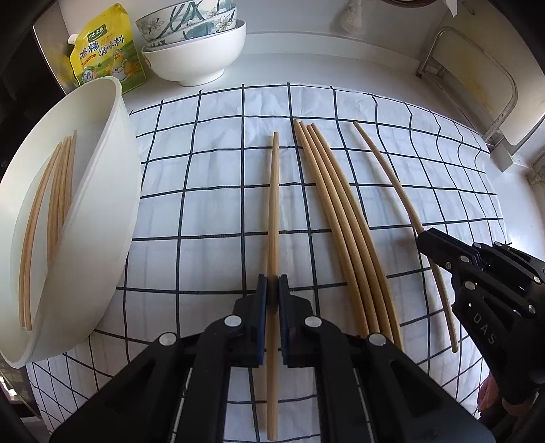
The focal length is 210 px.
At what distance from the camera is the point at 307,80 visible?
0.742 ft

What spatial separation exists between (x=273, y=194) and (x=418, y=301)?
0.14 metres

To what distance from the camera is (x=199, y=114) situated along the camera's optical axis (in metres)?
0.18

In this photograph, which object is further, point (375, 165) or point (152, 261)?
point (375, 165)

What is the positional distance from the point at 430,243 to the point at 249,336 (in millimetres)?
138

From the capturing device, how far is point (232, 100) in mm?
180

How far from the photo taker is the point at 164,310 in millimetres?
122

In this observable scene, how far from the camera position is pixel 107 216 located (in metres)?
0.09

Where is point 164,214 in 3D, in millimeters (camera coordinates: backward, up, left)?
(-147, 11, 84)

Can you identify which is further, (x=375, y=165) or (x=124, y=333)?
(x=375, y=165)

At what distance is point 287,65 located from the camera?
0.791ft

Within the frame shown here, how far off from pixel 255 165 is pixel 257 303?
0.11 m

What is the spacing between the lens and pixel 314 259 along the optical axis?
139mm

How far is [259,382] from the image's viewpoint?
107 millimetres

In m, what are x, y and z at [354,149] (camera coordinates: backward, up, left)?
(-0.176, 0.074, -0.076)

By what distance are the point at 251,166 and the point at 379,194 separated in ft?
0.36

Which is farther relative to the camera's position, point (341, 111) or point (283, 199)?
point (341, 111)

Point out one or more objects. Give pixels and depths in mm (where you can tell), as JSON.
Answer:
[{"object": "white tub", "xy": [102, 191], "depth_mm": 82}, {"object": "stacked bowls", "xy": [194, 44]}, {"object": "yellow seasoning pouch", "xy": [106, 48]}]
